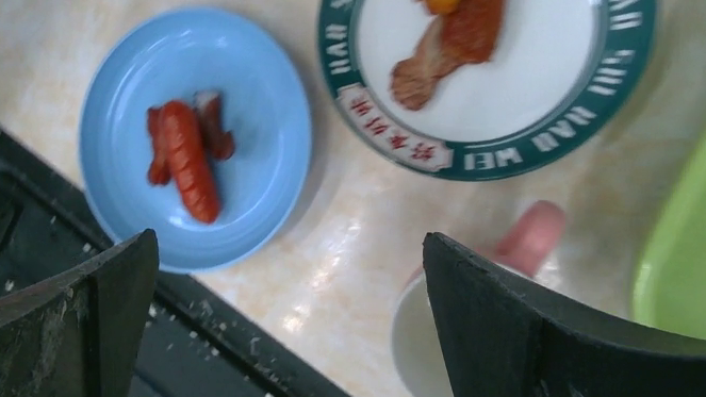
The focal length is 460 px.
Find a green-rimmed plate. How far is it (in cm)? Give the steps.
Position in the image: (515, 110)
Opposite edges: (318, 50), (650, 50)
Size in the image = 650 − 318 = 332 px
Physical size ≈ 19.6 cm
Distance from the camera = focal length × physical size ÷ size in the image = 460 × 19.6 ÷ 332 = 27.2 cm
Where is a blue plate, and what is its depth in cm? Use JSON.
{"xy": [196, 49], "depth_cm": 36.1}
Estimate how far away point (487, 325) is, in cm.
9.8
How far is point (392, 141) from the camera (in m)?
0.306
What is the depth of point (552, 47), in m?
0.287
